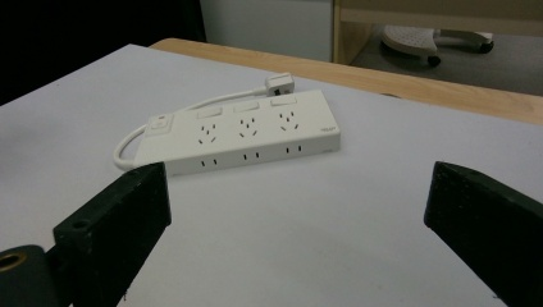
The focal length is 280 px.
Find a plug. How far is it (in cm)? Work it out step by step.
Location: (279, 82)
Opposite edges: (265, 86), (293, 82)
Span in the image = √((293 - 265)² + (86 - 82)²) = 28 px
Real span ≈ 3.5 cm
Depth = focal length · real span / span in the image = 280 · 3.5 / 28 = 35.0 cm
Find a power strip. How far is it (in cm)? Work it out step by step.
Location: (268, 129)
Opposite edges: (137, 150), (333, 119)
Span in the image = √((333 - 137)² + (150 - 119)²) = 198 px
Real span ≈ 21.0 cm
Depth = focal length · real span / span in the image = 280 · 21.0 / 198 = 29.7 cm
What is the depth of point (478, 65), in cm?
154.8
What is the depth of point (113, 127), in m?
0.379
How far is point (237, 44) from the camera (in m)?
1.777
